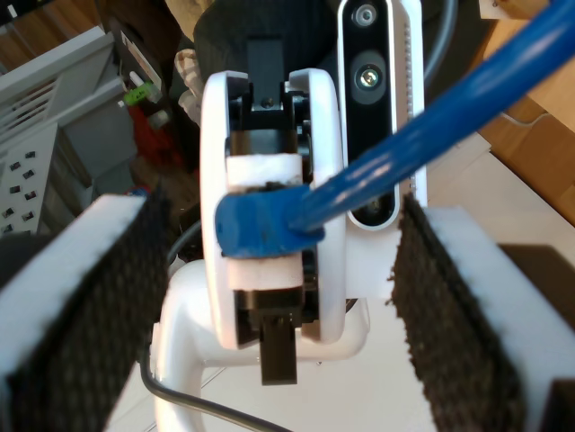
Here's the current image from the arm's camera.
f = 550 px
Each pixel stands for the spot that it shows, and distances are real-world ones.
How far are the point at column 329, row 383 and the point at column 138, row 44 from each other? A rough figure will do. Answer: ~6 ft
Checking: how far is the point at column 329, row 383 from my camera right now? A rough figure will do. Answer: ~5 ft
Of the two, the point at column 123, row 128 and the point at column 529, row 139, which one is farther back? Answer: the point at column 123, row 128
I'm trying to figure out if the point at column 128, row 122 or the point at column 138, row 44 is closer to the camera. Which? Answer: the point at column 138, row 44
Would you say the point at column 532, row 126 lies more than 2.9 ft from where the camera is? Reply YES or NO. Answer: YES
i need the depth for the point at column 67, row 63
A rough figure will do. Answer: ~11 ft
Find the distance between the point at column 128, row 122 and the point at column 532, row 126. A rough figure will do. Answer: ~10 ft
